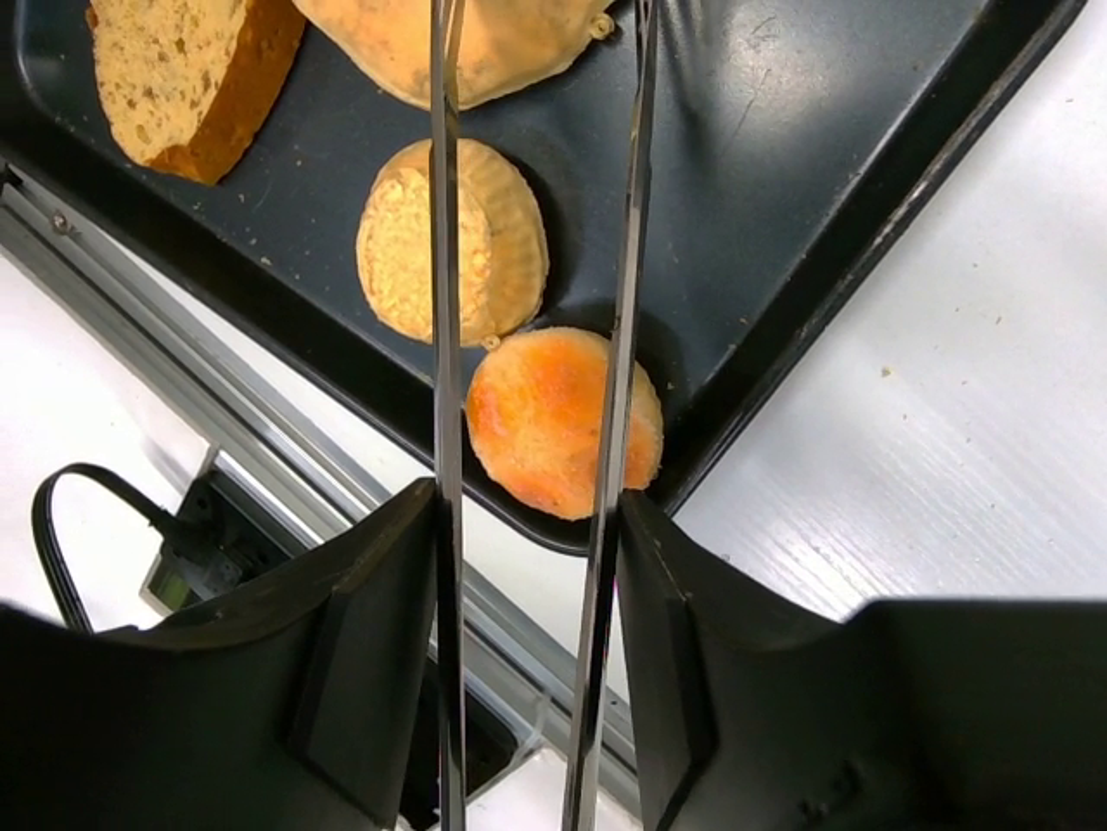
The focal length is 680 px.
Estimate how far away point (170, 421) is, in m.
0.316
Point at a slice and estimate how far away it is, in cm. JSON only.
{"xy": [191, 70], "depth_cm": 22.8}
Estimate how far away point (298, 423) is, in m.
0.308
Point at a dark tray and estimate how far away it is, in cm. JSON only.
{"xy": [817, 120], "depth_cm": 19.2}
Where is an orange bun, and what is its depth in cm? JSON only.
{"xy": [537, 393], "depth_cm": 21.4}
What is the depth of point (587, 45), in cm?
20.1
